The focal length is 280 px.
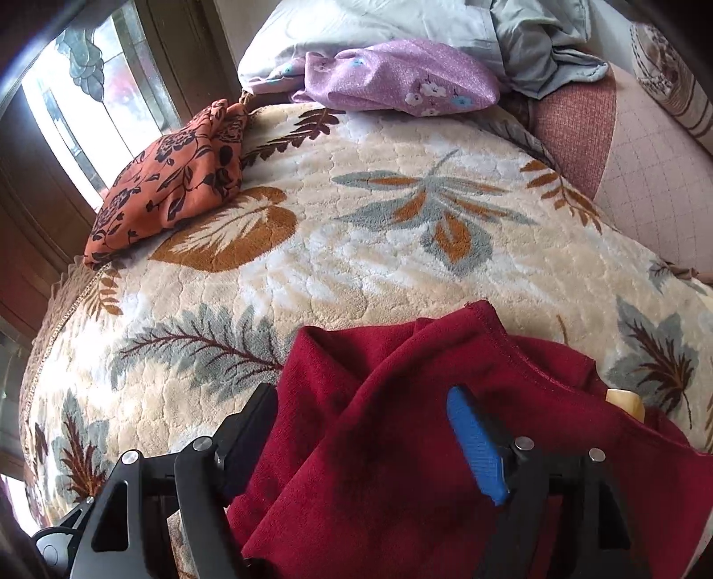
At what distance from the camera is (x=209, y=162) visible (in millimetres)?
220

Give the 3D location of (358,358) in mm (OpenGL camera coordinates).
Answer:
(0, -21, -141)

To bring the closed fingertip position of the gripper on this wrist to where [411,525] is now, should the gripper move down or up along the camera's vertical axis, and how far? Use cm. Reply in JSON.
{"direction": "down", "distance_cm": 5.5}

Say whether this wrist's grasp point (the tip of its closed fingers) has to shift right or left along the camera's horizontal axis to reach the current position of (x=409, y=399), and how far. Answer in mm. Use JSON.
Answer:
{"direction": "right", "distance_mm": 22}

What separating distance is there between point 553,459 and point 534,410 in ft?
0.202

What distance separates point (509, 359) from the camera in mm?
124

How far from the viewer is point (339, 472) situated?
103 mm

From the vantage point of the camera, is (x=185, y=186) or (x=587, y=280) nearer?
(x=587, y=280)

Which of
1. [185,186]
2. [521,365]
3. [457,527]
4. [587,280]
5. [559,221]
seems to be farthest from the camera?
[185,186]

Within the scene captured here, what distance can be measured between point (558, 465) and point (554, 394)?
0.071 meters

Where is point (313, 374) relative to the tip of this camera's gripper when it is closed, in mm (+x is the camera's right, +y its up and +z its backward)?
(-23, 8, -1)

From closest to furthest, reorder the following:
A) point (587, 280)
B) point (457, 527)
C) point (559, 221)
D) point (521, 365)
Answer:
point (457, 527)
point (521, 365)
point (587, 280)
point (559, 221)

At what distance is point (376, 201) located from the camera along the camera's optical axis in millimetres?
218

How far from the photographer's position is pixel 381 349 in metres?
0.140

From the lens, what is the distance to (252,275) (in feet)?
0.635

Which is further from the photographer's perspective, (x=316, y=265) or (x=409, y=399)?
(x=316, y=265)

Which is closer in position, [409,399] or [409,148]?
[409,399]

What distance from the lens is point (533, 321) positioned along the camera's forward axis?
155mm

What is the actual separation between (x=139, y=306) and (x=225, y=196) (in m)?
0.136

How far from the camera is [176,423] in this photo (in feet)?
0.479

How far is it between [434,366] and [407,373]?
0.047 feet

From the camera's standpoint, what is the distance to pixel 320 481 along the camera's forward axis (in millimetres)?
101

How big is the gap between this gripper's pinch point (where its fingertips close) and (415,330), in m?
0.042

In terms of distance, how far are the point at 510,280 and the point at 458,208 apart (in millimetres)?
77

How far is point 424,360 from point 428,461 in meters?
0.047

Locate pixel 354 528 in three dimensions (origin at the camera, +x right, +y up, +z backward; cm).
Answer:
(-0.2, -9.1, -9.2)

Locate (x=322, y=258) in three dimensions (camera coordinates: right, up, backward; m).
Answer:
(-0.025, 0.041, -0.191)
